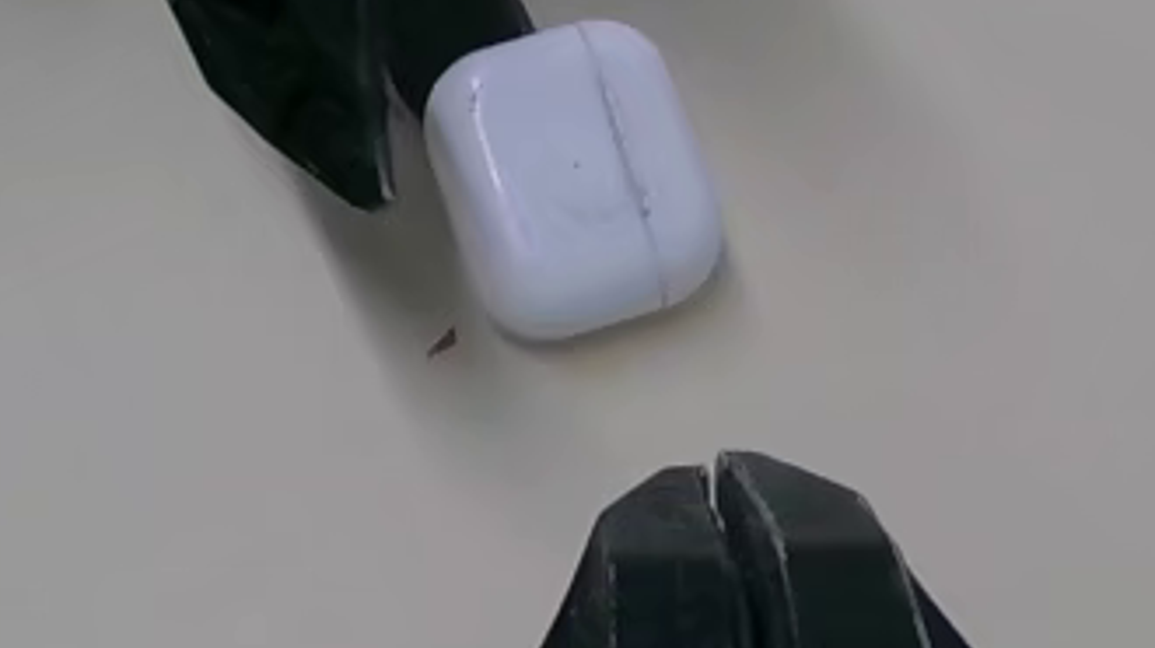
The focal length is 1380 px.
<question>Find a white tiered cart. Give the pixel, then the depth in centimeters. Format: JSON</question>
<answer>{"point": null, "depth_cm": null}</answer>
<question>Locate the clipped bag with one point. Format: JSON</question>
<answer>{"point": null}</answer>
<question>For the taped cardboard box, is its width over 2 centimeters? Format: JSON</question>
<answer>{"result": null}</answer>
